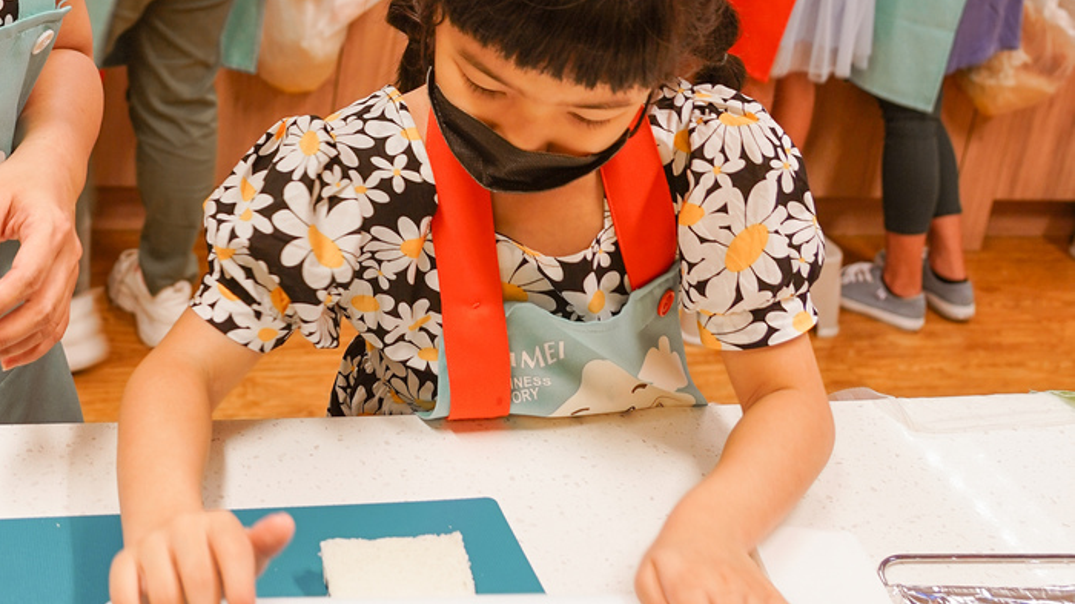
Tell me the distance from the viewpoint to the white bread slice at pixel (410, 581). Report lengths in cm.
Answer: 135 cm
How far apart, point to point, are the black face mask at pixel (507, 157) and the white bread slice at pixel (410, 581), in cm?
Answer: 32 cm
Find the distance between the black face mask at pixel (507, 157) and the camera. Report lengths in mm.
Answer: 1498 mm
